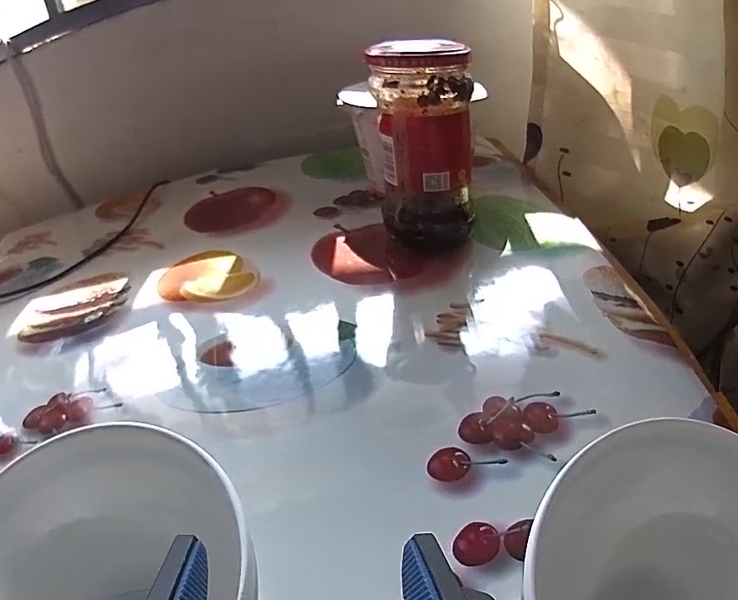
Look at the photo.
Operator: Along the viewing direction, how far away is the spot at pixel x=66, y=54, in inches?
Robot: I'd say 17.6 in.
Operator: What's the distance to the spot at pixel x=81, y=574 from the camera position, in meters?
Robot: The depth is 0.128 m.
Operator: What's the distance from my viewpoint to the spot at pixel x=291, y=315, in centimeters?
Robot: The camera is 30.1 cm from the spot at pixel x=291, y=315.
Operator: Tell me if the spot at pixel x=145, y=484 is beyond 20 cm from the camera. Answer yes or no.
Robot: no
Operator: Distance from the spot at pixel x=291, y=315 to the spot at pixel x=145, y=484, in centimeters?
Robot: About 16.9 cm, straight-line.
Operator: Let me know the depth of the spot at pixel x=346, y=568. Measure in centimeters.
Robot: It's 17.3 cm away.
